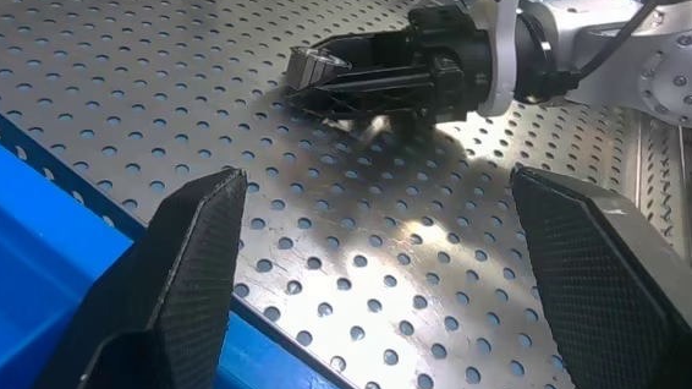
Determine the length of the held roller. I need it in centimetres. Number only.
3.8
